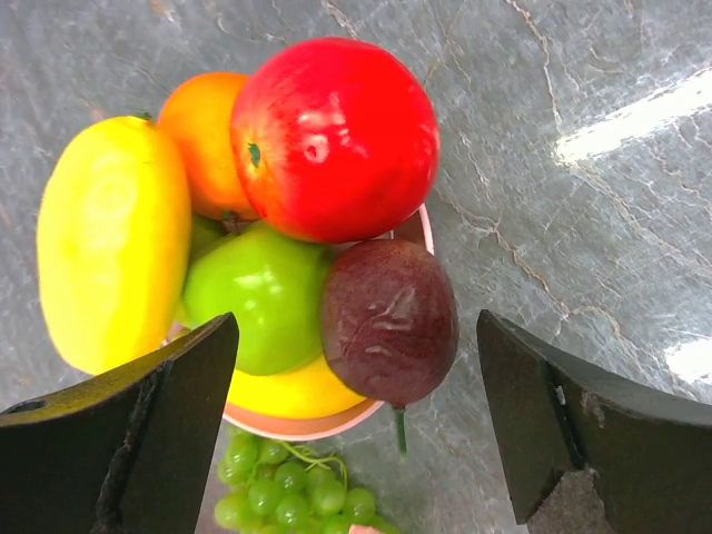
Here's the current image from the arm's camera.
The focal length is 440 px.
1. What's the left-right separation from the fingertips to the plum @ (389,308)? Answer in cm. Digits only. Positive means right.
1.1
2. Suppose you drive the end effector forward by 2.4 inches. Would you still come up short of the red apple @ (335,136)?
No
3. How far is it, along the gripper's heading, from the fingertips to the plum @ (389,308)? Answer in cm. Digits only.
0.6
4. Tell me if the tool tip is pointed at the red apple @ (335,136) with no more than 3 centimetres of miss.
No
